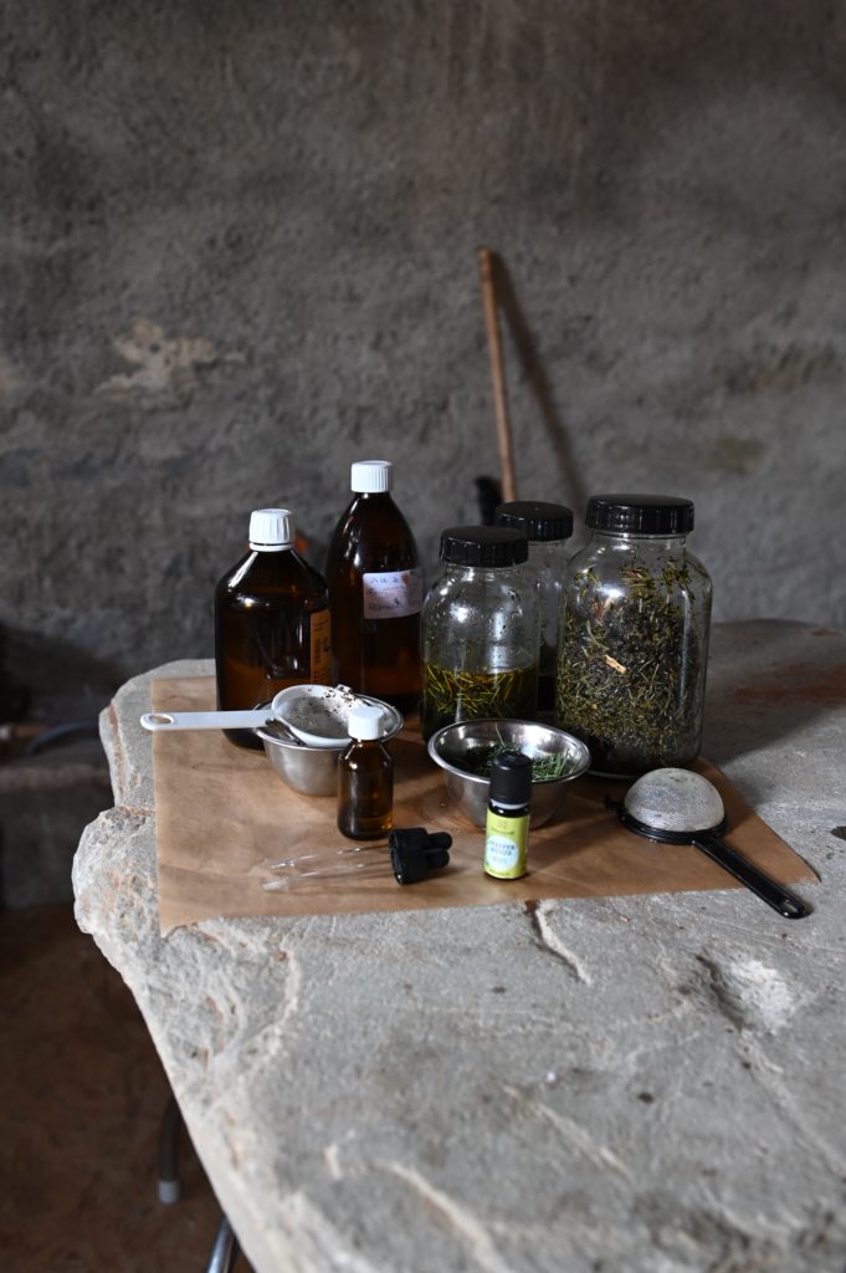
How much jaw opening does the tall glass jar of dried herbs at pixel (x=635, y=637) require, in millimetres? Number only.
90

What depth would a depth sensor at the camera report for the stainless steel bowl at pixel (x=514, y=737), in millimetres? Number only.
985

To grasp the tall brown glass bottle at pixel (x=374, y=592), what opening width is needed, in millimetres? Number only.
60

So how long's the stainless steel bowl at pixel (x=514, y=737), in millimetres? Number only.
94

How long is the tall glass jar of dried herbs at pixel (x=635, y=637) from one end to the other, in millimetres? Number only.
170

